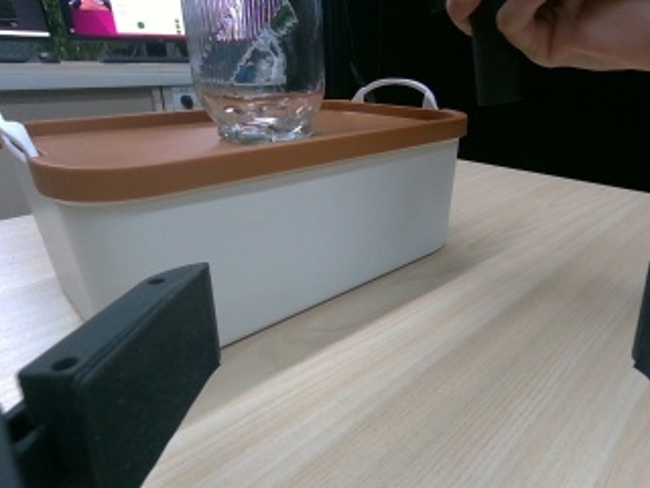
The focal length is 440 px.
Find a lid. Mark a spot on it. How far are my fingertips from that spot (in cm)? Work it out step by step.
Where the fingertips would meet: pixel (427, 273), depth ≈ 11.4 cm
Lid: pixel (90, 167), depth ≈ 15.9 cm
Ahead = object depth - fingertip depth = 15.9 - 11.4 = 4.5 cm
Right of the fingertips ≈ -11.9 cm
Down from the fingertips ≈ -3.5 cm
Straight-line distance = √(ahead² + right² + down²) = √(4.5² + (-11.9)² + (-3.5)²) = 13.2 cm
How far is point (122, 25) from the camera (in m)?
1.60
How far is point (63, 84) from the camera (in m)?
1.25
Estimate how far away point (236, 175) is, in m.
0.19
